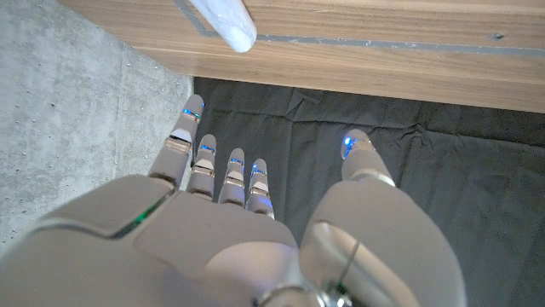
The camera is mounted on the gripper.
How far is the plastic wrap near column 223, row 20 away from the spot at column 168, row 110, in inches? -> 18.6 inches
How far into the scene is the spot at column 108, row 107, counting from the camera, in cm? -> 41.4 centimetres
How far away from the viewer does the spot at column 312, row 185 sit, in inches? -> 27.1 inches
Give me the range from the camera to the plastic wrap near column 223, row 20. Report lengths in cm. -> 20.8 centimetres
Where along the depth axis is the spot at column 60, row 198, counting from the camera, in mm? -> 349 millimetres
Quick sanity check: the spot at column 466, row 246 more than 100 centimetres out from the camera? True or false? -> false
